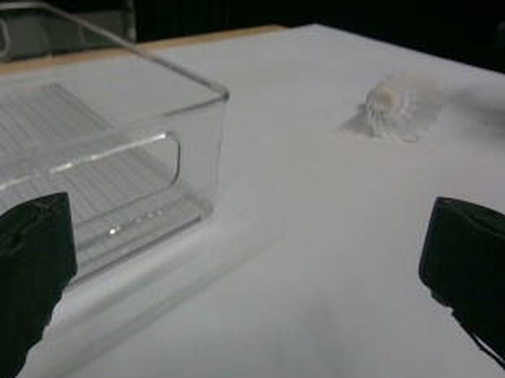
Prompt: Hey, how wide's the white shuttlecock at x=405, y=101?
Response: 6.2 cm

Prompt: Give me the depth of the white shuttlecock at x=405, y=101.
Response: 32.2 cm

